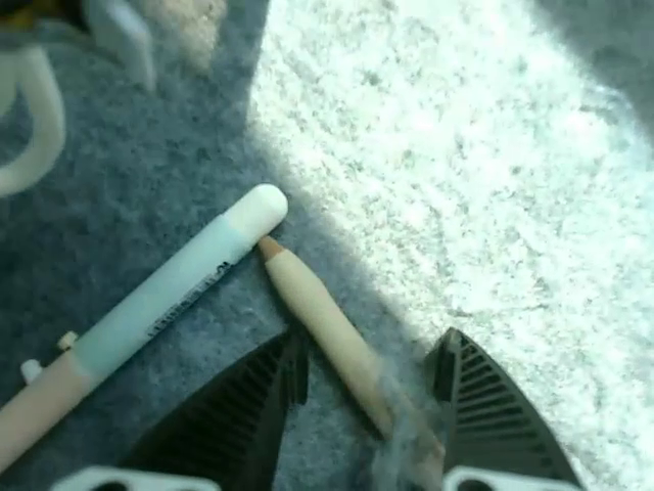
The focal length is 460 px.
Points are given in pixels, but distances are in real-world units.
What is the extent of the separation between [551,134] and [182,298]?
0.354 ft

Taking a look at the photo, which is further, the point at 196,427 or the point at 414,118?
the point at 414,118

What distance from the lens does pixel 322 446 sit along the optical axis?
0.126 metres

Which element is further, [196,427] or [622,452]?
[622,452]

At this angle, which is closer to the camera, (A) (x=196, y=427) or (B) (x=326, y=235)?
(A) (x=196, y=427)

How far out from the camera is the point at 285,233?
12.5 cm

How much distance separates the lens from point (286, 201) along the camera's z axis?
124 millimetres

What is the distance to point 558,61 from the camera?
128 millimetres

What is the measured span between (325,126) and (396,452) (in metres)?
0.091

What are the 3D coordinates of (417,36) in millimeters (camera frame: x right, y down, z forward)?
(21, -57, 126)

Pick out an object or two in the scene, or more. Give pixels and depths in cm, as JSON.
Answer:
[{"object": "beige pencil", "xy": [318, 306], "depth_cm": 11.9}, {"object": "grey counter", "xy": [460, 154], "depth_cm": 12.7}, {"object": "pale pen", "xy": [164, 303], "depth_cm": 11.4}]

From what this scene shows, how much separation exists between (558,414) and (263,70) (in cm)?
12.5

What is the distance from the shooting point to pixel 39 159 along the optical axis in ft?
0.395

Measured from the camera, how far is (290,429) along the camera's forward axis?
126mm

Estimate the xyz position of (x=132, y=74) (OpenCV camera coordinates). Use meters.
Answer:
(-0.055, -0.045, 0.122)

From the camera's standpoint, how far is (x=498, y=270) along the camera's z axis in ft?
0.419

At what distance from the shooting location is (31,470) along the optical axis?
0.123 metres

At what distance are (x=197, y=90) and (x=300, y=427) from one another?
3.73 inches
